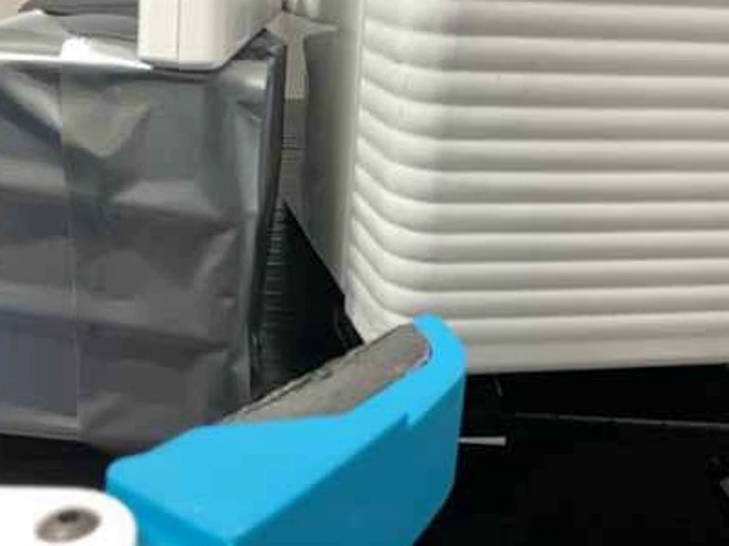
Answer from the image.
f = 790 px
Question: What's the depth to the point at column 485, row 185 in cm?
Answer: The depth is 18.5 cm.

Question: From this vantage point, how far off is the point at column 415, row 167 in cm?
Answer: That's 18.2 cm.

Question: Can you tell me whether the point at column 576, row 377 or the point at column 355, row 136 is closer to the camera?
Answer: Closer: the point at column 355, row 136

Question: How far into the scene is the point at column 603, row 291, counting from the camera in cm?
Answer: 20.0 cm from the camera.

